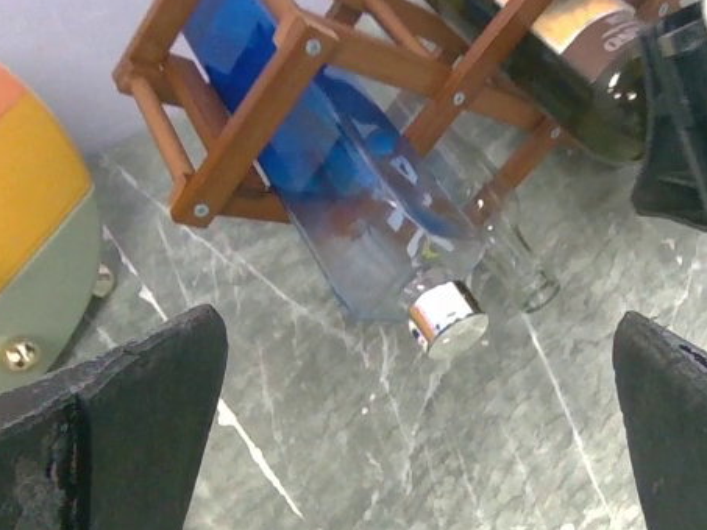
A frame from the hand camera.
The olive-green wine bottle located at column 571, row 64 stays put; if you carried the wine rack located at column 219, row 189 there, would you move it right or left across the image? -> Right.
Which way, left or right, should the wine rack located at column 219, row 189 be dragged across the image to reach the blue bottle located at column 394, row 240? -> Right.
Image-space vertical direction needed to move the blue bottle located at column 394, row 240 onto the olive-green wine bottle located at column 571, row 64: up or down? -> Up.
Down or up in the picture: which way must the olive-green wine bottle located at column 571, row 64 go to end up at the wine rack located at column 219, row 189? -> Down.
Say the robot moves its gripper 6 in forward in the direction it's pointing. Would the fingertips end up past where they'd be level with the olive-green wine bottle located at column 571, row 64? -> Nope.
